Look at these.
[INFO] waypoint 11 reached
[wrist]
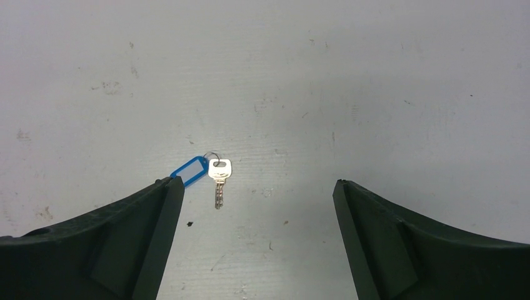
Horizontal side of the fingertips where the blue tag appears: left
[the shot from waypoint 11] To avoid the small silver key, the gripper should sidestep right.
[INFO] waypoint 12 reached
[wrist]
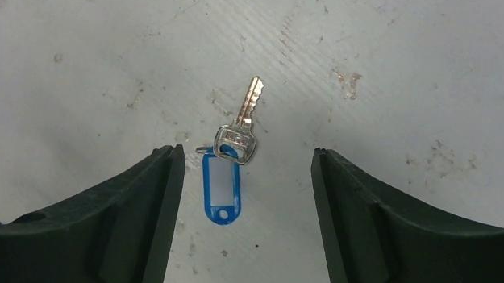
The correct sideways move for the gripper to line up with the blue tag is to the left.
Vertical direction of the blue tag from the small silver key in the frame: down
